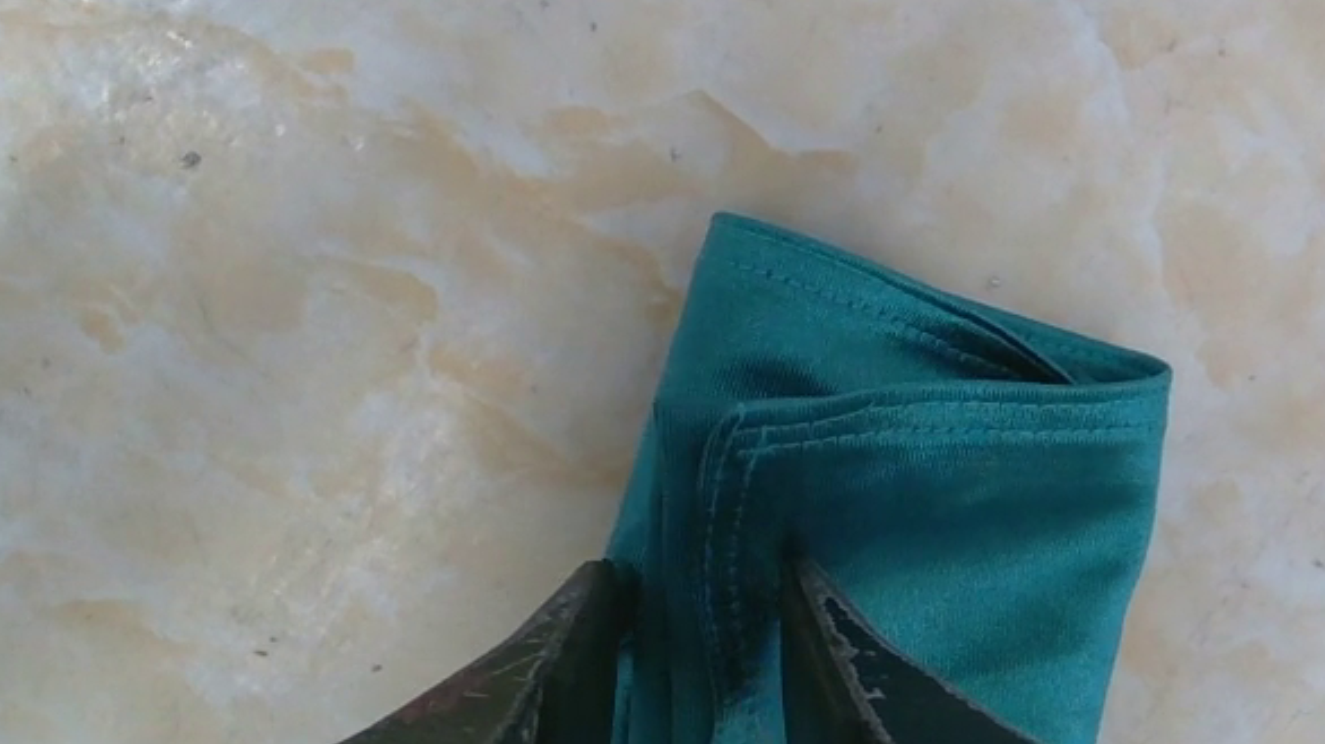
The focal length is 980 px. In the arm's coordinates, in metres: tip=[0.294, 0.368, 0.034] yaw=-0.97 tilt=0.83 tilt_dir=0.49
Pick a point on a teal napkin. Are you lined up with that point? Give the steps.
Teal napkin: at (894, 430)
Where the gripper would land if it went straight down: (698, 577)
Gap right in the image ≈ 0.029 m
Gap up in the image ≈ 0.023 m
Image right, in the arm's axes = (cos(yaw), sin(yaw)) = (cos(-0.97), sin(-0.97)) = (0.565, -0.825)
Image up, in the arm's axes = (-sin(yaw), cos(yaw)) = (0.825, 0.565)
Move = gap right × image right + gap up × image up = 0.029 × (0.565, -0.825) + 0.023 × (0.825, 0.565) = (0.035, -0.011) m
New position = tip + move = (0.294, 0.368) + (0.035, -0.011) = (0.329, 0.357) m
Distance to move = √(0.035² + (-0.011)²) = 0.037 m
Lined up (within 0.02 m)? 0.037 ≥ 0.02, so no
